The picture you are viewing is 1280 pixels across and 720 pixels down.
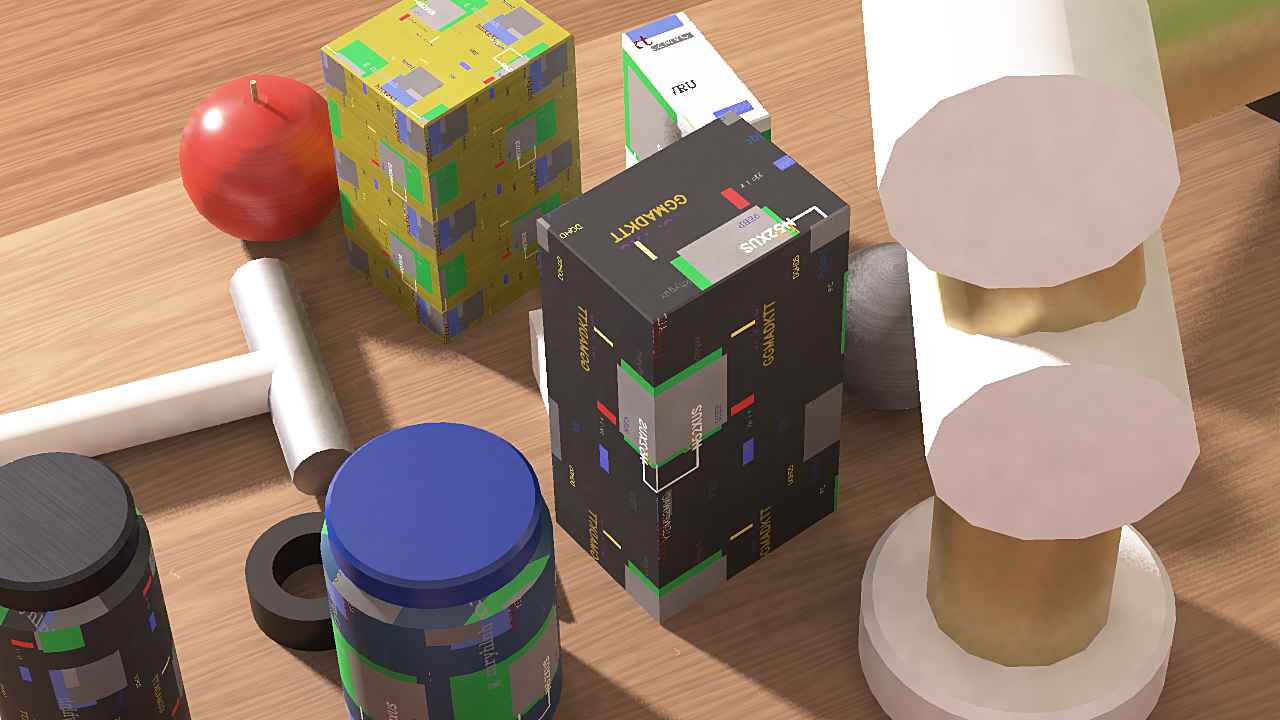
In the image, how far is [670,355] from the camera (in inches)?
39.43

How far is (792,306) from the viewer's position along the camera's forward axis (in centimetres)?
103.3

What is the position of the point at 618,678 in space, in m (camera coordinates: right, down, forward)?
(-0.008, 0.118, 1.089)

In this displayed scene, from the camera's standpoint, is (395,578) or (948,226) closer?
(948,226)

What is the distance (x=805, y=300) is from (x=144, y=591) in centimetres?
25.3

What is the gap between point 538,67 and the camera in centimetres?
114.4

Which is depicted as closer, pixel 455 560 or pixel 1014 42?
pixel 1014 42

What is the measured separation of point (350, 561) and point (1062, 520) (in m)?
0.239

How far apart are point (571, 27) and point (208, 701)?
58.37 inches

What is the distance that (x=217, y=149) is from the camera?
1.204 m

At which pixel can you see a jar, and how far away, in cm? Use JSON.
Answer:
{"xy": [442, 579], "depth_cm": 98.1}

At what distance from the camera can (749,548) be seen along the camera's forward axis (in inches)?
43.89

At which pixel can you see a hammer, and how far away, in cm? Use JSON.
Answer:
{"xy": [213, 393], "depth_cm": 116.0}

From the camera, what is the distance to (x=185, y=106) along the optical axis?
244.9 cm

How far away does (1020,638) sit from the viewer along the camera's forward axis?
1.033 m

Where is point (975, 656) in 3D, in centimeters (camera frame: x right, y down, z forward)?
(12.0, 10.6, 104.9)

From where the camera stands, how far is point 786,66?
131.7 centimetres

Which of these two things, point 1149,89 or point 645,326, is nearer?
point 1149,89

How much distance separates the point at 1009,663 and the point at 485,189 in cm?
28.7
